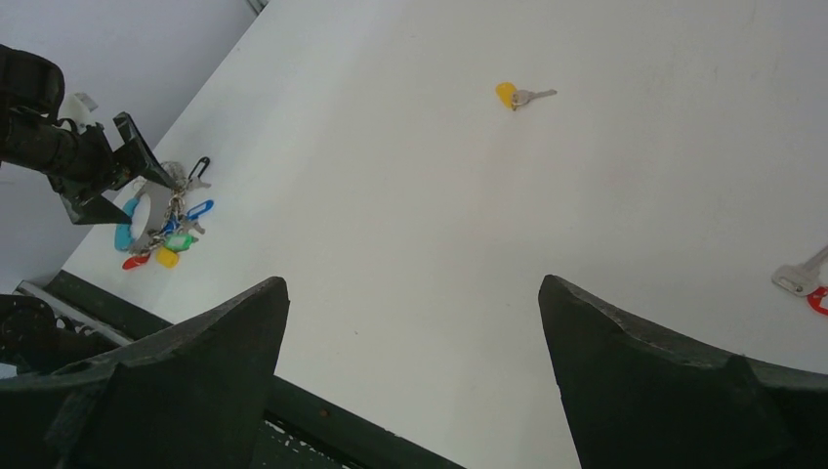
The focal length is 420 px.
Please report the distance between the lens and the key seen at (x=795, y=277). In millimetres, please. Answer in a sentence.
The key seen at (x=795, y=277) has a depth from the camera of 309 mm.
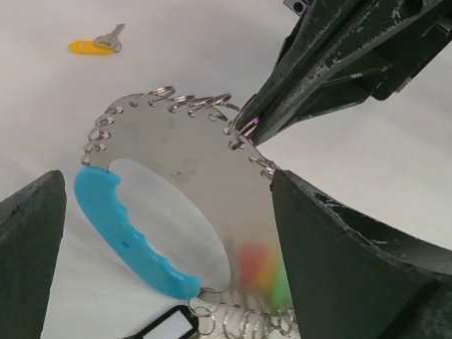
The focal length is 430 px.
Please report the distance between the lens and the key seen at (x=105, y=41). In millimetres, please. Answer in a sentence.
The key seen at (x=105, y=41) has a depth from the camera of 465 mm.
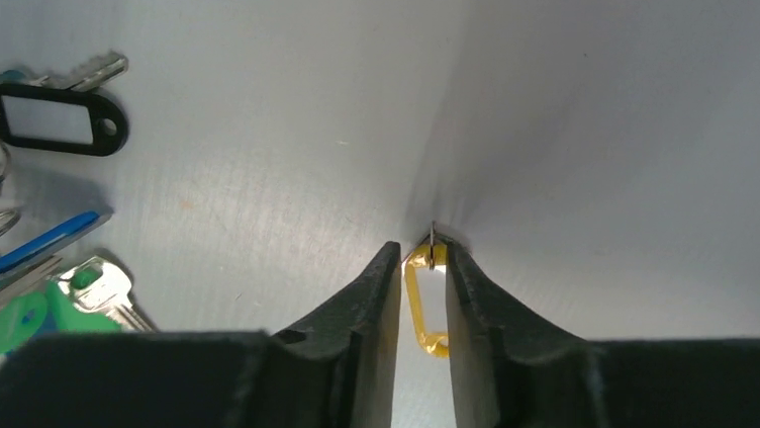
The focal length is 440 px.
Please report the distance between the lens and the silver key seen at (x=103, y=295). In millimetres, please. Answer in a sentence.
The silver key seen at (x=103, y=295) has a depth from the camera of 172 mm.
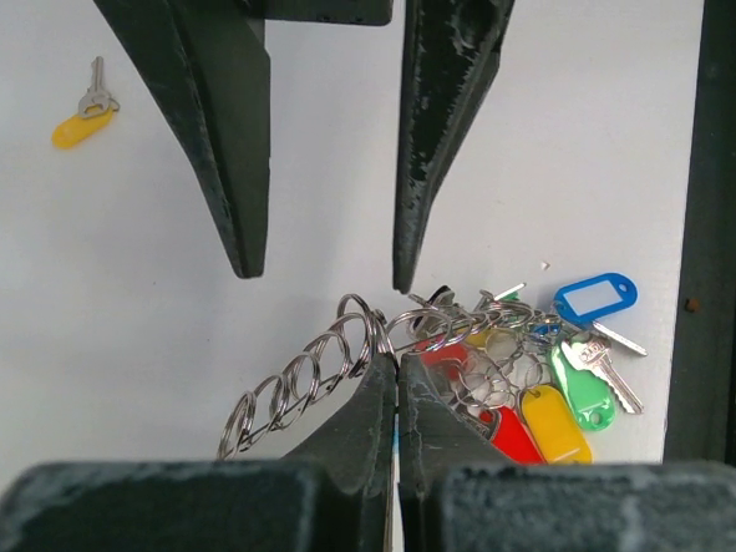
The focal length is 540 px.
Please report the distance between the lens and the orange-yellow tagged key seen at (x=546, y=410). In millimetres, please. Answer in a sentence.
The orange-yellow tagged key seen at (x=546, y=410) has a depth from the camera of 273 mm.
